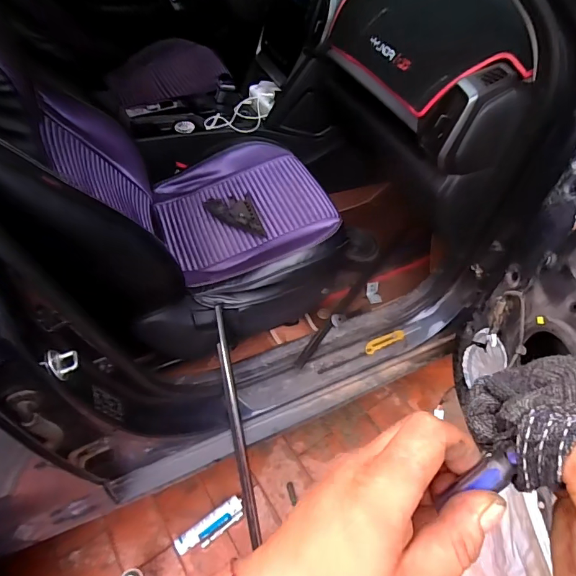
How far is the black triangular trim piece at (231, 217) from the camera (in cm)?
110.6
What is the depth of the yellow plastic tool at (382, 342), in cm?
121.1
